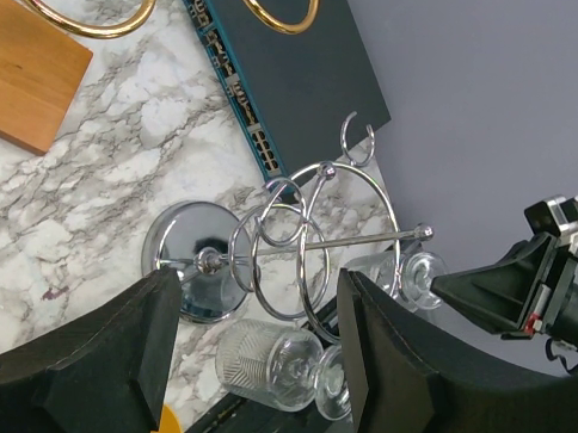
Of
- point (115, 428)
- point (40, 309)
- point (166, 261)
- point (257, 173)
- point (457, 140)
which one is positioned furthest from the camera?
point (457, 140)

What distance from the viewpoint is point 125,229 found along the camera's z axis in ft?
1.638

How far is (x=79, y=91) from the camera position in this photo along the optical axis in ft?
1.576

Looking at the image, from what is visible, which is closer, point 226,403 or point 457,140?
point 226,403

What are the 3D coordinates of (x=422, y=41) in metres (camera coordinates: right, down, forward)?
(0.210, -0.277, 0.744)

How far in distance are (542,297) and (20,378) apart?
1.478 feet

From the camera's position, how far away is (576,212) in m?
0.467

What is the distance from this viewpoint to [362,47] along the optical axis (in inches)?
30.67

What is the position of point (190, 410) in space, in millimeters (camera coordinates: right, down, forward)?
(-113, 223, 529)

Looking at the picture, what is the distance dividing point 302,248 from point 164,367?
20.5 centimetres

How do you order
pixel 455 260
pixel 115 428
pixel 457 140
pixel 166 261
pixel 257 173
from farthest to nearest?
pixel 455 260
pixel 457 140
pixel 257 173
pixel 166 261
pixel 115 428

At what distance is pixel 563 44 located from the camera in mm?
629

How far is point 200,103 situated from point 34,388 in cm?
55.6

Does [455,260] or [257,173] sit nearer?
[257,173]

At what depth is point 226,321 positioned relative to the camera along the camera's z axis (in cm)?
57.9

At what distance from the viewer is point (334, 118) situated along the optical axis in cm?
70.5

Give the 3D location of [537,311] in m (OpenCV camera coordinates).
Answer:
(0.223, 0.086, 0.420)

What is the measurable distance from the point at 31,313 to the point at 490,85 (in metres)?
0.673

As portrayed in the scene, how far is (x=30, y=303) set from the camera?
42.4 centimetres

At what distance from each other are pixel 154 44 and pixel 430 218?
56.2cm

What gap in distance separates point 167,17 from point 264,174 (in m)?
0.231

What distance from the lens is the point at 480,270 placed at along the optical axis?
1.470 feet

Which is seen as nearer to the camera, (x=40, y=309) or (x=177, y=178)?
(x=40, y=309)
